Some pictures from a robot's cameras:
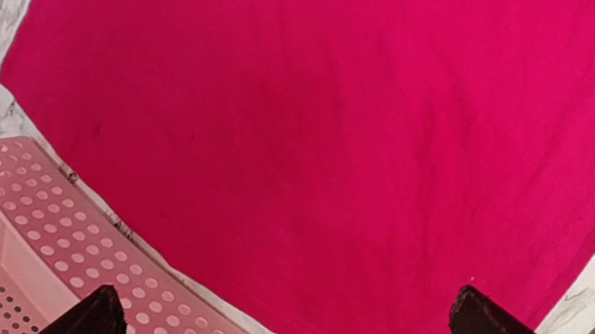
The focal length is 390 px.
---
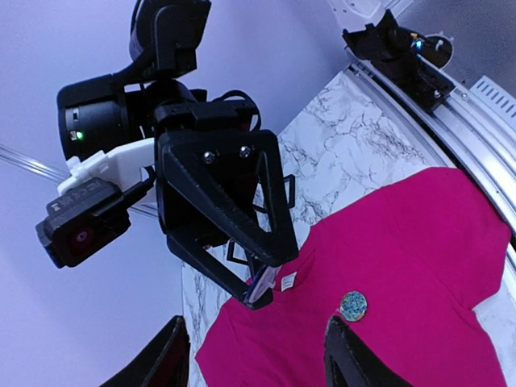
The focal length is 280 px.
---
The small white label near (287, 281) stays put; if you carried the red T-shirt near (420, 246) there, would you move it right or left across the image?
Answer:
Left.
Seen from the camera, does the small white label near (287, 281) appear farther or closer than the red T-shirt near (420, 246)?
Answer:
Farther.
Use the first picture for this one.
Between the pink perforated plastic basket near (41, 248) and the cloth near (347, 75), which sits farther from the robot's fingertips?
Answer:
The pink perforated plastic basket.
